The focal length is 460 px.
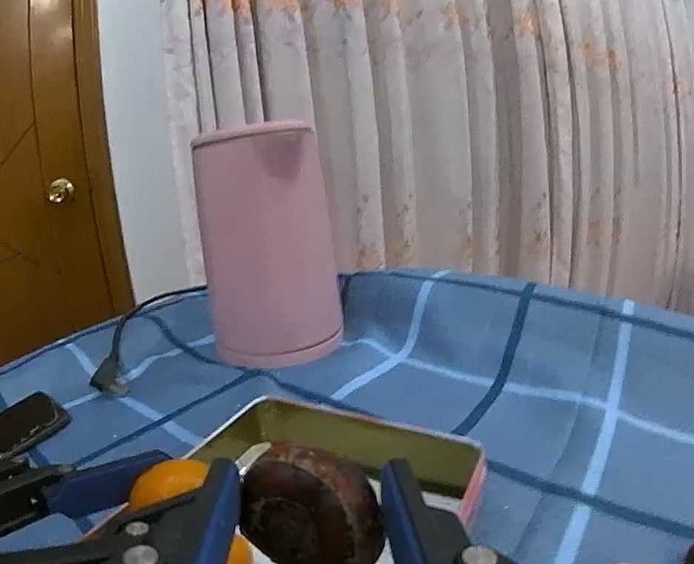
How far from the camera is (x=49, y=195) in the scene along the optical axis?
2.952 ft

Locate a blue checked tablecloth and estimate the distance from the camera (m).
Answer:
(618, 385), 0.326 m

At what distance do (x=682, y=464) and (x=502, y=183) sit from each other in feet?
4.068

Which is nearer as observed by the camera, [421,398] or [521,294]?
[421,398]

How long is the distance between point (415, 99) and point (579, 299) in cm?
96.3

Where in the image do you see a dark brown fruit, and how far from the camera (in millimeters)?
(313, 515), 102 millimeters

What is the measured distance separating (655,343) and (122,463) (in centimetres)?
40.6

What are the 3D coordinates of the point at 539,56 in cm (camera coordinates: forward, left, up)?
(124.4, -61.9, 74.2)

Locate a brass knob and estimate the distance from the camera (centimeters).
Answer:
[61, 192], 91.4 centimeters

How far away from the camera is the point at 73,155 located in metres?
0.917

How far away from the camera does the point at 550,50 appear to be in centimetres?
127.1

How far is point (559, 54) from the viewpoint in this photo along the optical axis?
4.215 ft

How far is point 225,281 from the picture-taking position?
0.419 metres

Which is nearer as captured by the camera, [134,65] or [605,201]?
[134,65]

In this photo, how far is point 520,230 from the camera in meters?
1.386

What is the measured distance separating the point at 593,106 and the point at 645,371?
4.935 ft

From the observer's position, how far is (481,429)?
31.2 cm

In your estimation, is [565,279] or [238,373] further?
[565,279]

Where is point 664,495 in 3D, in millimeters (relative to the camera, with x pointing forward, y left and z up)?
(215, -208, -123)

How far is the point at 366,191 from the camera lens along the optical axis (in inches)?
44.35
